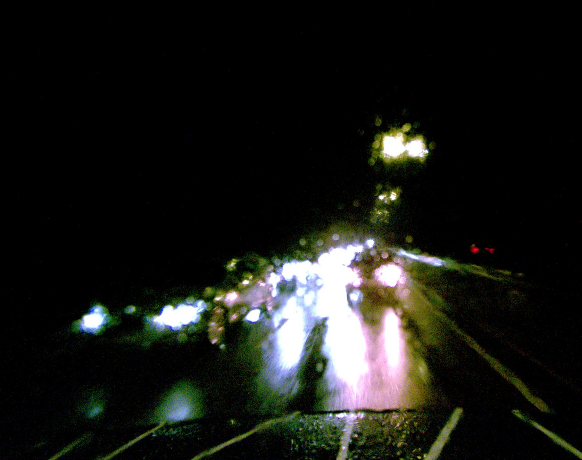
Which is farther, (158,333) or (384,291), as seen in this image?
(384,291)

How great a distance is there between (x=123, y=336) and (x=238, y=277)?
2463 millimetres

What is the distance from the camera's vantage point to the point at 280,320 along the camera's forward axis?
7.54 m

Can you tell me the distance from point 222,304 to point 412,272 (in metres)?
12.9

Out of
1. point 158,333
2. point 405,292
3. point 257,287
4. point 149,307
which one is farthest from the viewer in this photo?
point 405,292

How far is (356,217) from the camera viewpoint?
8.73 metres

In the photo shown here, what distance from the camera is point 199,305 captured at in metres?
5.28

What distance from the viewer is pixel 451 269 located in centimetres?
1150

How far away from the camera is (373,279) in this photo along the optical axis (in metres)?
8.90

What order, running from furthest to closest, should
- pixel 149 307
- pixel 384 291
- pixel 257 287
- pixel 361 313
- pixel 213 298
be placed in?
pixel 384 291
pixel 361 313
pixel 257 287
pixel 213 298
pixel 149 307

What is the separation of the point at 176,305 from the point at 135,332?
64 centimetres

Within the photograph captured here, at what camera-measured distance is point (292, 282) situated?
12118 mm

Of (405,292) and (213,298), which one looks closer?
(213,298)

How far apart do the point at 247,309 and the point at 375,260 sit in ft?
14.1

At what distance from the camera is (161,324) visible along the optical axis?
15.6ft

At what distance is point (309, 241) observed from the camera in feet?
222

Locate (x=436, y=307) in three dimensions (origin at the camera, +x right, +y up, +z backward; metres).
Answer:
(3.62, -1.95, -7.33)

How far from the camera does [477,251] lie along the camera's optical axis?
26.6 meters

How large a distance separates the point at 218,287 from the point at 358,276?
412 centimetres

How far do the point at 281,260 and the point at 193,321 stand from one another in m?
10.0

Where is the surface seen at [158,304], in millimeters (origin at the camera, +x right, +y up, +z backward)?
(-2014, -1163, -5336)

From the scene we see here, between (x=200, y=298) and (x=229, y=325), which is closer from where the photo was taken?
(x=200, y=298)

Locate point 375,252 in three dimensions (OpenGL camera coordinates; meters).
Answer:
(2.40, -0.62, -8.85)
